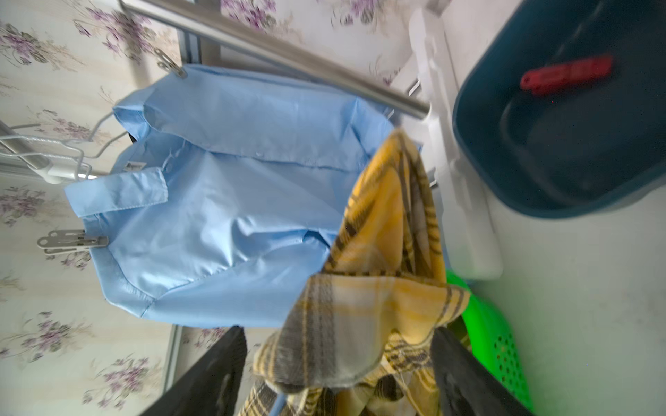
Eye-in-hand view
Question: Turning the camera which way, right or left, would succeed in moving the translucent grey clothespin @ x=61, y=241 toward the centre of the frame?
Answer: Left.

Question: Splitting the image down the middle, would the right piece hold less or more of the red clothespin @ x=546, y=80 than the left piece?
Answer: More.

Question: Someone told to hand over the left one of the red clothespin @ x=546, y=80 and the translucent grey clothespin @ x=61, y=241, as seen in this photo, gives the red clothespin @ x=546, y=80. Was that wrong?
Answer: Yes.

Question: Would a line sliding down from the top of the photo reach the red clothespin @ x=546, y=80 before the translucent grey clothespin @ x=61, y=241?
Answer: Yes.

